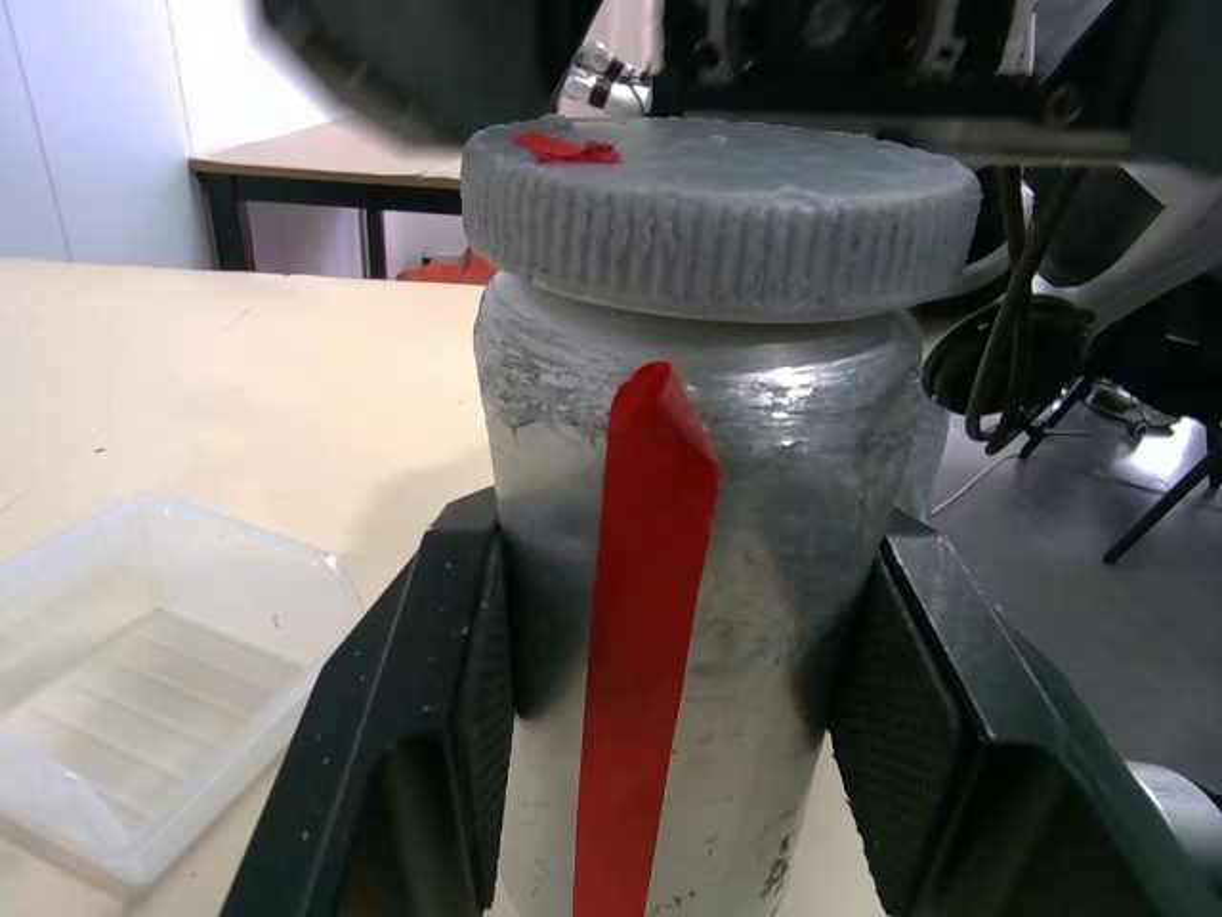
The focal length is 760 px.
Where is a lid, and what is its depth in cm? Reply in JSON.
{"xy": [722, 220], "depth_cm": 5.6}
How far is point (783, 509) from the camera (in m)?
0.06
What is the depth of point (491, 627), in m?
0.07
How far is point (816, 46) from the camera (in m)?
0.11
